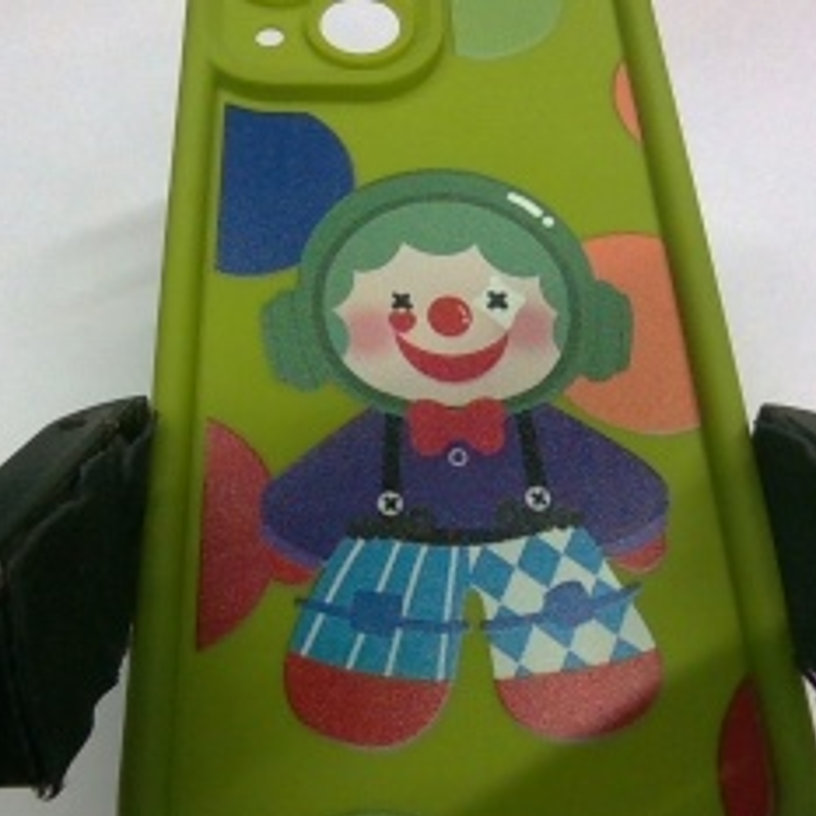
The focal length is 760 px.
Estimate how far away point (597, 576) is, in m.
0.079
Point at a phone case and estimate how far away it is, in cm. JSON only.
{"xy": [464, 653], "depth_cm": 7.6}
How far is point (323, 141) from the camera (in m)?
0.099
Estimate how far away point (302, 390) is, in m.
0.086
